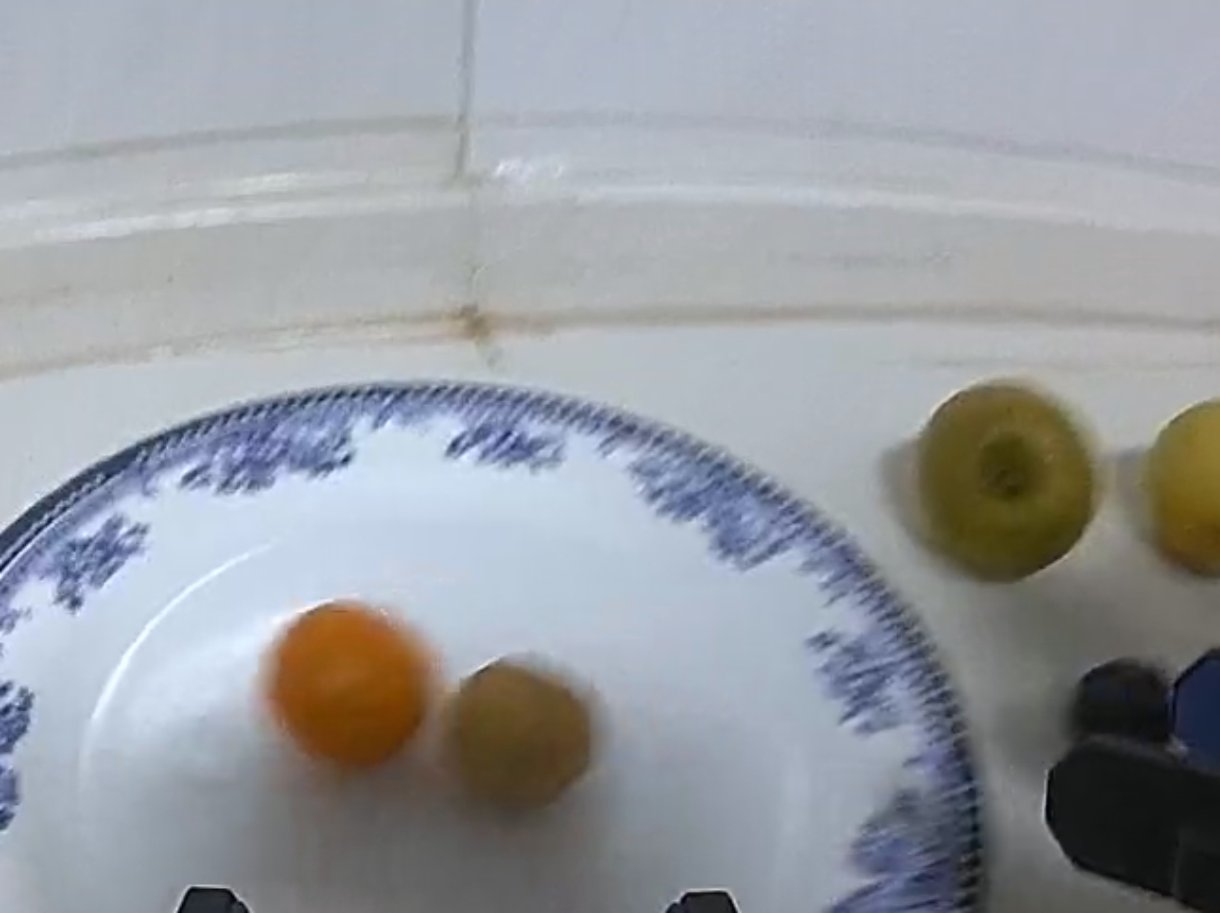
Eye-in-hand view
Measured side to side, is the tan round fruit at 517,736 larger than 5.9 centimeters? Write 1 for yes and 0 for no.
0
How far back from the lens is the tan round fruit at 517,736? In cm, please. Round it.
approx. 20 centimeters
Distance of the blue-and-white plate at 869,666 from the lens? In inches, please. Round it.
approx. 9 inches
